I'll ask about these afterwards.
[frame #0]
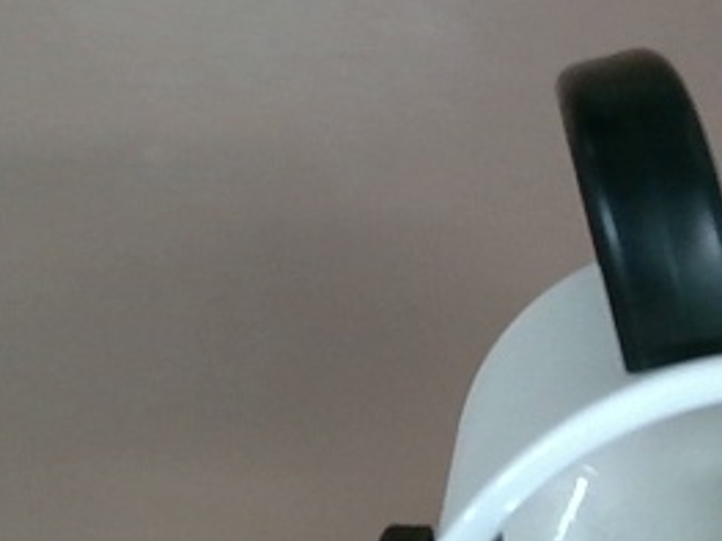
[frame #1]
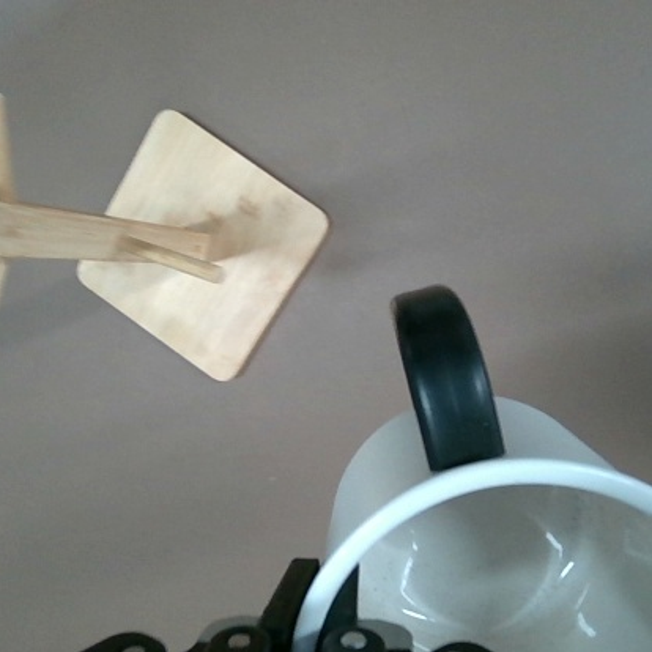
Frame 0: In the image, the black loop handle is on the right.
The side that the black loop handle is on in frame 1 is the right.
